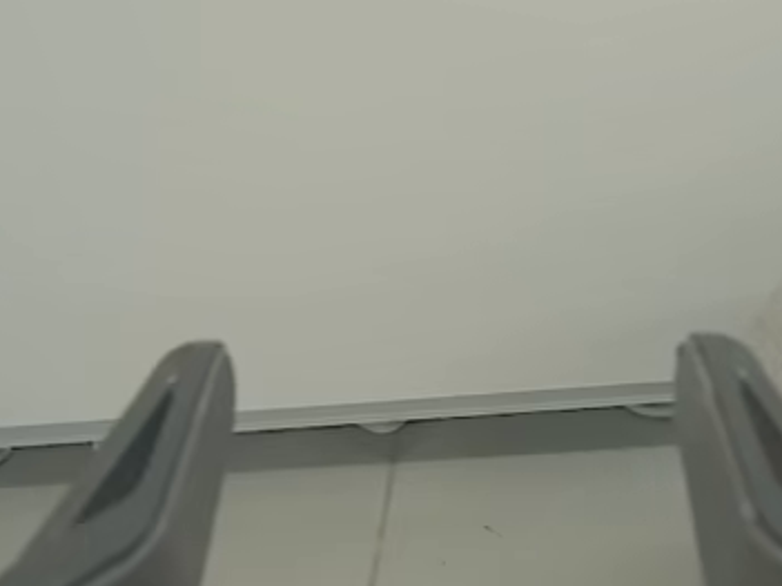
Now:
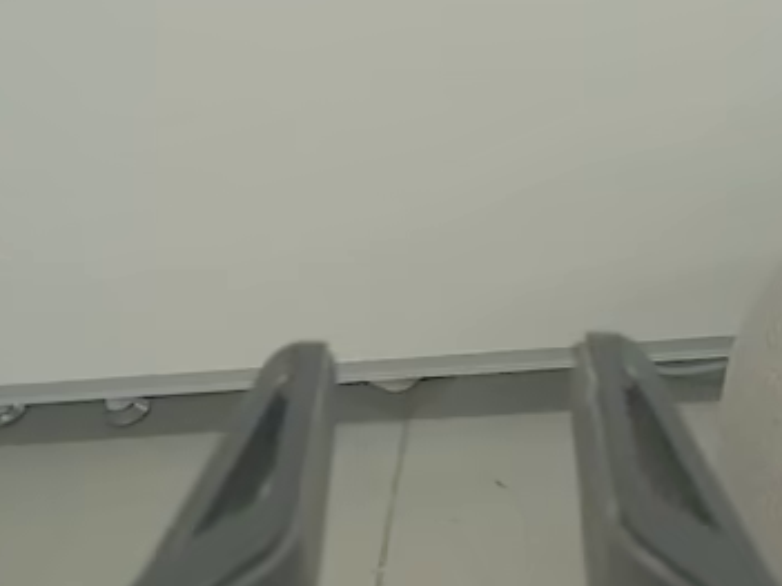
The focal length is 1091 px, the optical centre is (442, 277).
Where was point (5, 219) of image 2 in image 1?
out of view
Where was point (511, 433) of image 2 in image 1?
[497, 475]
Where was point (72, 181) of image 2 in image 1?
[60, 225]
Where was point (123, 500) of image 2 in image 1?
hidden
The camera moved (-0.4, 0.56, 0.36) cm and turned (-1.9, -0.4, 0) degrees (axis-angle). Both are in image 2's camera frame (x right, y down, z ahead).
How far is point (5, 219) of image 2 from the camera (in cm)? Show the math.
Same point in image 1: out of view, so can't triangulate
Depth by eye ≈ 82.4 cm
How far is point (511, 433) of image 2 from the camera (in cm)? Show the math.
Same point in image 1: (497, 475)
Lens distortion: small
With the camera's turn undone = (497, 475) rotated by (1.9, 0.4, 0) degrees = (504, 438)
Shift in x = 504 - 511 = -7 px, too small to triangulate
Depth by eye ≈ 91.2 cm
